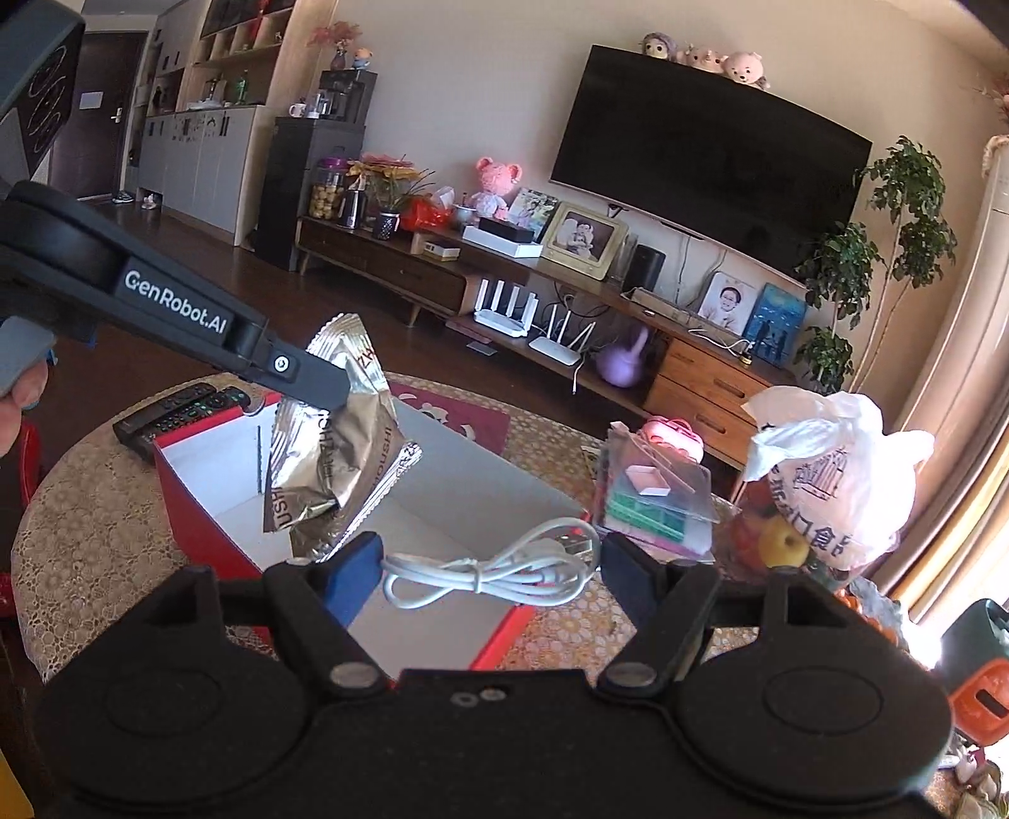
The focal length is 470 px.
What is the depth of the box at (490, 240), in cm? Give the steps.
Actual size: about 33.7 cm
Opposite edges: (462, 233), (540, 255)
Size in pixels = sqrt((540 - 462)^2 + (255 - 233)^2) = 81 px
Distance = focal length * actual size / size in pixels = 470 * 33.7 / 81 = 195.5 cm
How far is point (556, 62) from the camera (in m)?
1.611
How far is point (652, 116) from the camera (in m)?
1.481
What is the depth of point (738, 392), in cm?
145.0
